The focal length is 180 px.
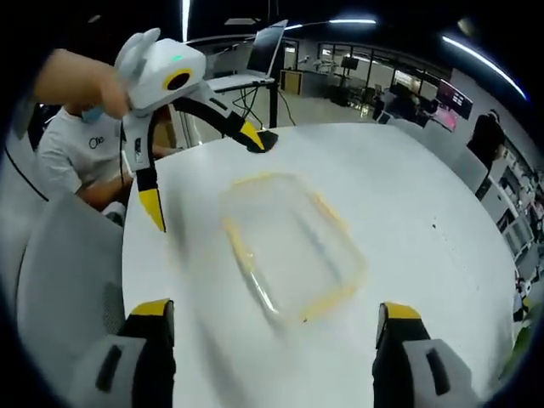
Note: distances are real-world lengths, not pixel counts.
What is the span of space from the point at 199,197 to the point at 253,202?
0.340 feet

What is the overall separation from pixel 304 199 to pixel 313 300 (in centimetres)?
17.6

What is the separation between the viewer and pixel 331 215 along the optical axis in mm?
292

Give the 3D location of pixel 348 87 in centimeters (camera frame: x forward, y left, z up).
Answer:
(345.6, -197.6, 334.6)

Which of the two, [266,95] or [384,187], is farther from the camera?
[266,95]

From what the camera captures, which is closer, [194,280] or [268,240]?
[194,280]

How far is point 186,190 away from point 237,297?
0.231m

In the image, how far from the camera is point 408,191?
0.353 metres

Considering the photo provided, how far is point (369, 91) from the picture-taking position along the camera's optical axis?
10.750ft

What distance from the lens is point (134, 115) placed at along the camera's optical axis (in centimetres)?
11.7

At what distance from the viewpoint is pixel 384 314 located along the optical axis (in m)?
0.080

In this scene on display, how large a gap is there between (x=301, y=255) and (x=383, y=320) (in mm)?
169

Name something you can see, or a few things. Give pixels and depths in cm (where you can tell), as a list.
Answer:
- white shirt [72,153]
- container [294,242]: 25.6 cm

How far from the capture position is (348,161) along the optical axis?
412 mm

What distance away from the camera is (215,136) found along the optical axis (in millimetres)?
2035

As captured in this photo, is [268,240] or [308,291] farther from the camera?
[268,240]

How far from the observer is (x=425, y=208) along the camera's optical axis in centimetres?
31.8

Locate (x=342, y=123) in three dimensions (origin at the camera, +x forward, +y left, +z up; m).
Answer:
(0.609, -0.281, 0.372)
